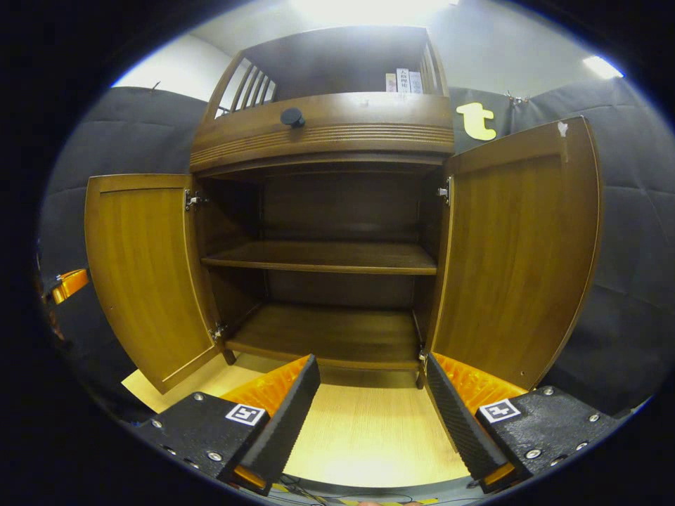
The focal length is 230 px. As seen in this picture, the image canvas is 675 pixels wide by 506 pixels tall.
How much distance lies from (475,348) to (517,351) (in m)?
0.086

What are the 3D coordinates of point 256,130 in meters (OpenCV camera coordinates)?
(-0.155, -0.248, 0.333)

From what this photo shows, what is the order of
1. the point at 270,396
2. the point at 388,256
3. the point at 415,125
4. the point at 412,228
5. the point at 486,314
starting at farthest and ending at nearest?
1. the point at 412,228
2. the point at 388,256
3. the point at 415,125
4. the point at 486,314
5. the point at 270,396

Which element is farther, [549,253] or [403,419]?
[403,419]

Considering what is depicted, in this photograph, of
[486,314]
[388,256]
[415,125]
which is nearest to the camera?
[486,314]

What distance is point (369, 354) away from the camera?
1.602 ft

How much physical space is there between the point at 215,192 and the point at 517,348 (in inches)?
24.05

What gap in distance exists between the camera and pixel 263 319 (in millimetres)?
652

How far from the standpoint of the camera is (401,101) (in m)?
0.286

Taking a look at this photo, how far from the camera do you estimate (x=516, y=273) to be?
153 millimetres

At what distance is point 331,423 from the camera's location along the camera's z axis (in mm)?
354

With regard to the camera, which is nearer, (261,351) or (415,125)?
(415,125)

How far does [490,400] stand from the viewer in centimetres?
6.3

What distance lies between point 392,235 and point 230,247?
0.445 m

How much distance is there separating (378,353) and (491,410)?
0.486 m

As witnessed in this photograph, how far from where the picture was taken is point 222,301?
526 mm

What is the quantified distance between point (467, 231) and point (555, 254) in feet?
0.515

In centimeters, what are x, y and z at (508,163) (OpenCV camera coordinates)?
(15.5, -9.9, 15.1)

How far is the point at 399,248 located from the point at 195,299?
0.496 metres

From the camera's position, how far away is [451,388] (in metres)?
0.083

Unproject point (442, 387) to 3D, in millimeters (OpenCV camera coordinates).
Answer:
(54, 84, 92)

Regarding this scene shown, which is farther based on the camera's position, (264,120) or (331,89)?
(331,89)

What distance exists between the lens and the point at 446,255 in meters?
0.323
